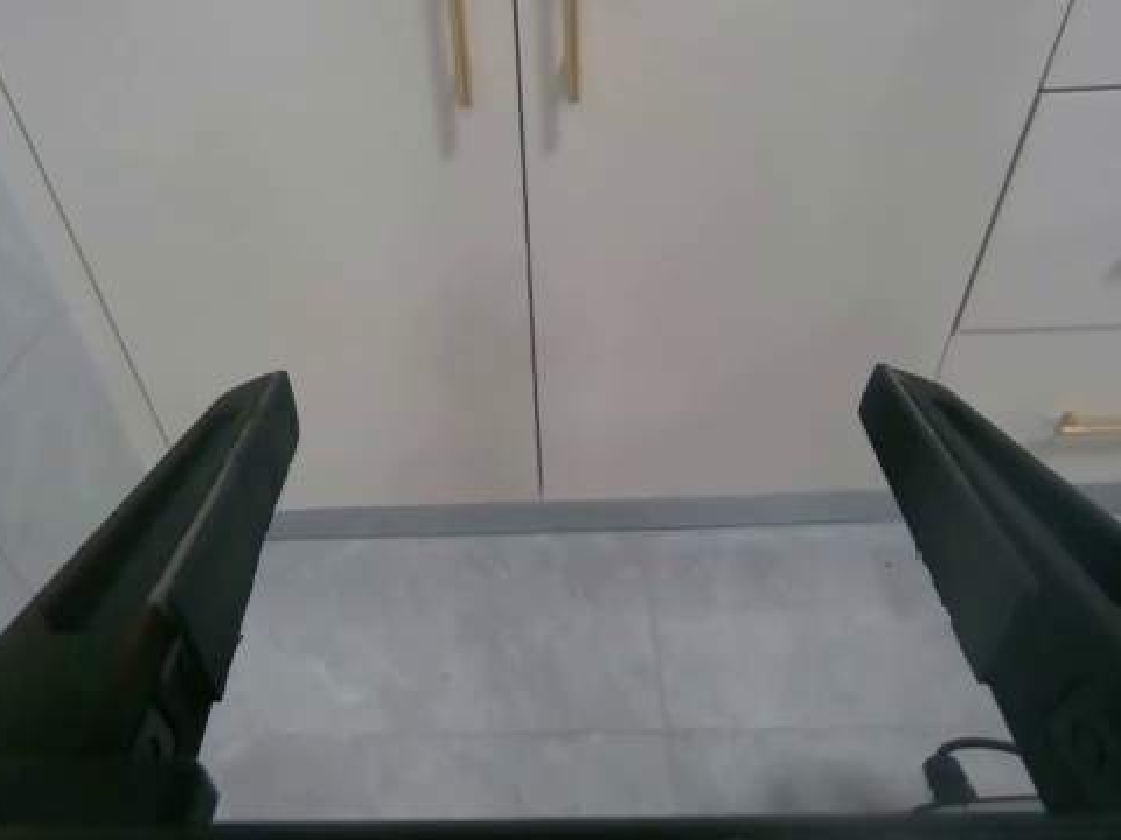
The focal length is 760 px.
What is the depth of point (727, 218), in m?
0.66
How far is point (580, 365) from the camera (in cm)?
77.2
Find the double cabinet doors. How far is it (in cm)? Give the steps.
Location: (512, 211)
Endpoints: (85, 253), (977, 253)
Apparent size = 977 - 85 = 892 px
Physical size ≈ 80.9 cm
Distance from the camera = focal length · physical size / apparent size = 760 · 80.9 / 892 = 68.9 cm
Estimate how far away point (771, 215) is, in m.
0.66
